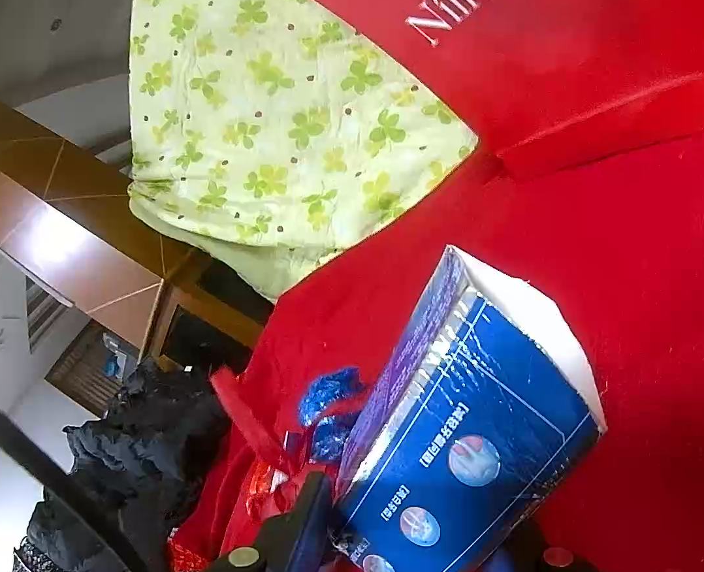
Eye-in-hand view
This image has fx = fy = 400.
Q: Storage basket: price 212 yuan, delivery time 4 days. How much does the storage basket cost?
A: The storage basket costs 212 yuan.
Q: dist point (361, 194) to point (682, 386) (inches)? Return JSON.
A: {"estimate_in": 34.5}
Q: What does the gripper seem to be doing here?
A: Handling a blue box
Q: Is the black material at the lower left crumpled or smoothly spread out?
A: Crumpled
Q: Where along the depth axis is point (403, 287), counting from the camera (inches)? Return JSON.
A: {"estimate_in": 20.5}
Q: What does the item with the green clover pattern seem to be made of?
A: Soft fabric
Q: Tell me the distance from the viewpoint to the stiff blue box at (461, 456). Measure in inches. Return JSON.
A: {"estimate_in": 2.9}
